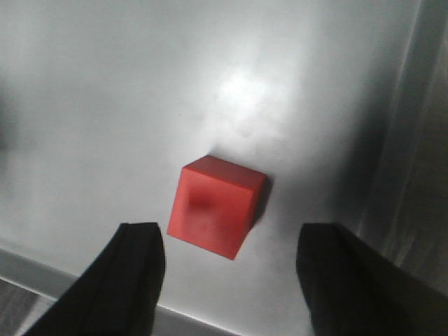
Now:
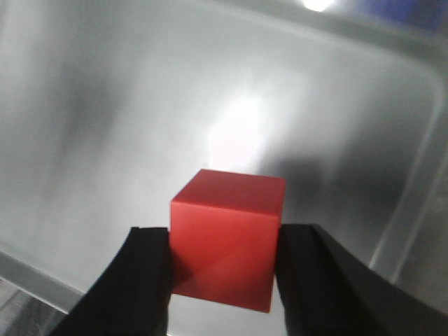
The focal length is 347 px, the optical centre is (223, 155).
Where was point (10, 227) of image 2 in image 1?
out of view
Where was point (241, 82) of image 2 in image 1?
out of view
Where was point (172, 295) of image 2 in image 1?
hidden
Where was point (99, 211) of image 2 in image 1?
[48, 171]
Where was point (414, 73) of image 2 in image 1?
out of view
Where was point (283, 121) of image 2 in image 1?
[231, 19]
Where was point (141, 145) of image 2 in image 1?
[77, 84]
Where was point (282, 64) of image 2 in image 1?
out of view
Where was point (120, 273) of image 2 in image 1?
on the gripper
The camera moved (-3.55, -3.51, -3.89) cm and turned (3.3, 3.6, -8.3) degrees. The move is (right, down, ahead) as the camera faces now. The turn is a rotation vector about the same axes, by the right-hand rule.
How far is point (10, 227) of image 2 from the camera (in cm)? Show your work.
Same point in image 1: out of view, so can't triangulate
Estimated depth ≈ 27.3 cm
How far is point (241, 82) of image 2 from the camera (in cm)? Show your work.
Same point in image 1: out of view, so can't triangulate
Estimated depth ≈ 21.7 cm
